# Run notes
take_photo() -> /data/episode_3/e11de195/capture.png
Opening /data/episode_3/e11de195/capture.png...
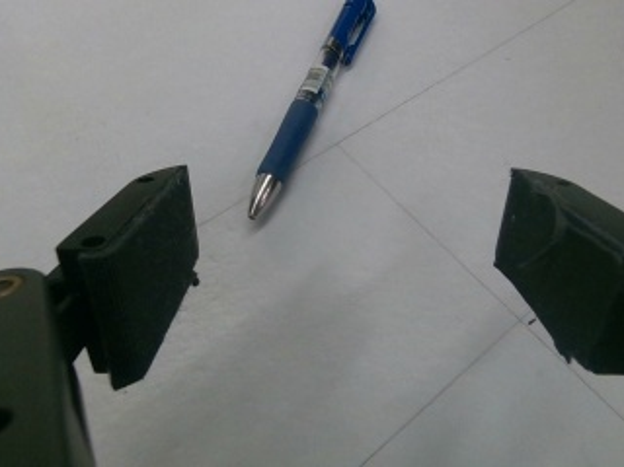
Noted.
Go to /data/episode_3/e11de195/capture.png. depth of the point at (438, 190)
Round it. 6 inches.
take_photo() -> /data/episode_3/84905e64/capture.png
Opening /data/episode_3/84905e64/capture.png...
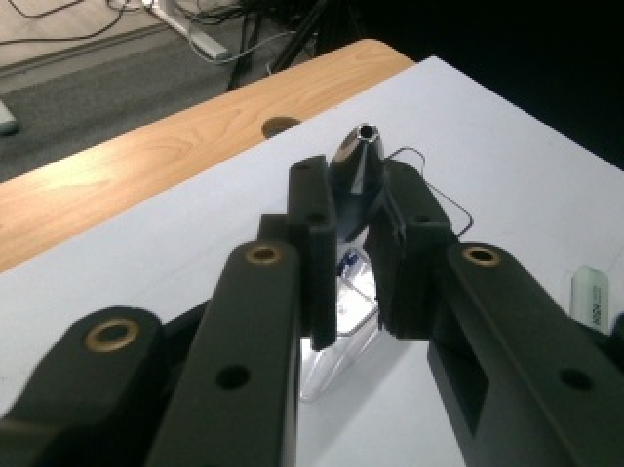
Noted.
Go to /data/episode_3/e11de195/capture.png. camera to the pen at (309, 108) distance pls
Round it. 7 inches.
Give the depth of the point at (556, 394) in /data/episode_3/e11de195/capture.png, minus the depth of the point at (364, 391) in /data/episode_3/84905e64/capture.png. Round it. -6 inches.
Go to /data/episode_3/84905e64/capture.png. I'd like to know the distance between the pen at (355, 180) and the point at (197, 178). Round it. 11 inches.
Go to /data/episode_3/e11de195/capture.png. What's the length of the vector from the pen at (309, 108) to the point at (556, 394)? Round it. 5 inches.
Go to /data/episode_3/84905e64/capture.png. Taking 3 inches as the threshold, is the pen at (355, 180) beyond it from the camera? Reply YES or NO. YES.
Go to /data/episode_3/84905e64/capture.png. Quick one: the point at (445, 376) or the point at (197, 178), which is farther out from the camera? The point at (197, 178).
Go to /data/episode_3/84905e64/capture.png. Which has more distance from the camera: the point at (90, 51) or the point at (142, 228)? The point at (90, 51).
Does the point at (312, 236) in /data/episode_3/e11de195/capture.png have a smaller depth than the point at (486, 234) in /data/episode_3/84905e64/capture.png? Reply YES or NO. YES.
